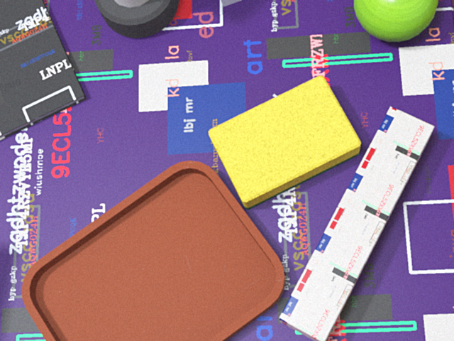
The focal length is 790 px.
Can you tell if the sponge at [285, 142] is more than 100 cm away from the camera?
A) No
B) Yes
A
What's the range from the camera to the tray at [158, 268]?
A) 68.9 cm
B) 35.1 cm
A
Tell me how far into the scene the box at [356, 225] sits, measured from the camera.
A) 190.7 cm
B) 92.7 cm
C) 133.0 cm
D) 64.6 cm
D
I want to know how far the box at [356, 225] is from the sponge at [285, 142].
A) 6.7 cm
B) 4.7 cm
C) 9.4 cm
C
